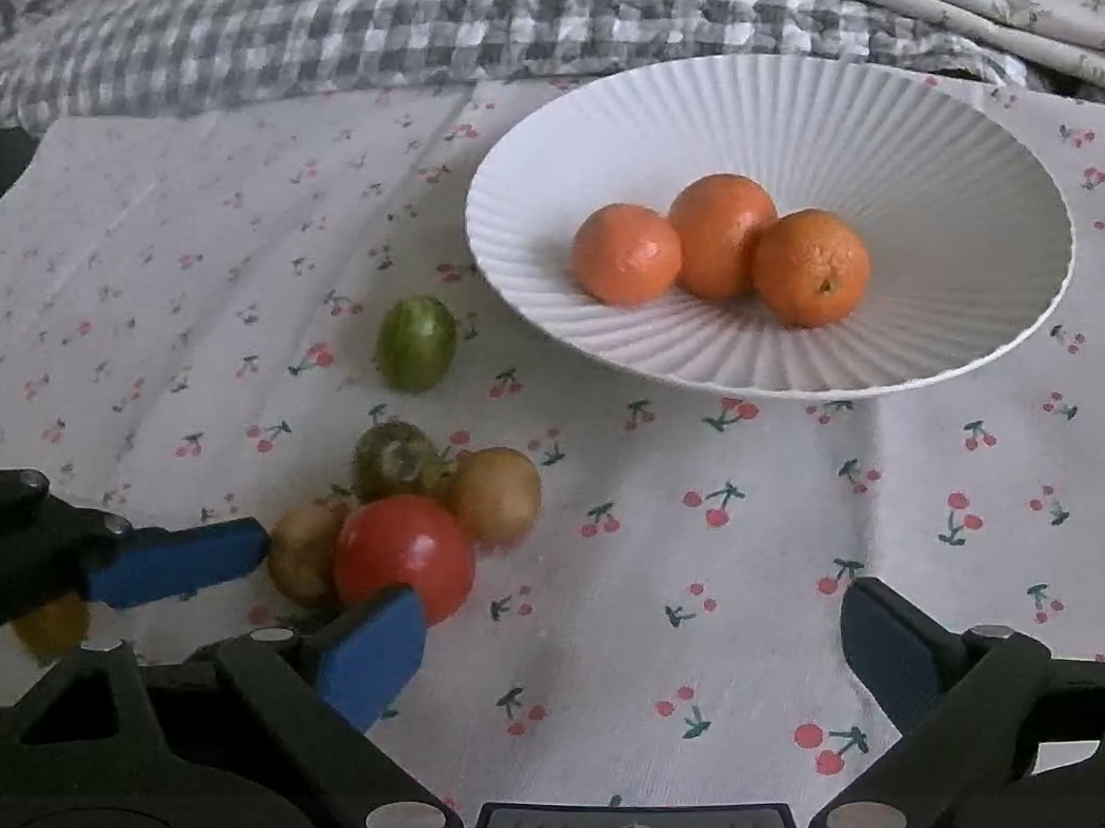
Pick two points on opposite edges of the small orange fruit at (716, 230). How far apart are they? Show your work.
Real span ≈ 4.4 cm
Opposite edges: (693, 294), (738, 174)
Span in the image = √((738 − 693)² + (294 − 174)²) = 128 px
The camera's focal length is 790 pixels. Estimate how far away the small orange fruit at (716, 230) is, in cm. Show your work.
Distance from the camera = focal length × real span / span in the image = 790 × 4.4 / 128 = 27.2 cm
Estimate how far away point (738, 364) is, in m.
0.220
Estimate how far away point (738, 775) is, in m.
0.167
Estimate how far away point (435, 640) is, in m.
0.198
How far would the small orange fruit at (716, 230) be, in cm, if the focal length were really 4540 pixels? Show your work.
Distance from the camera = focal length × real span / span in the image = 4540 × 4.4 / 128 = 156.1 cm
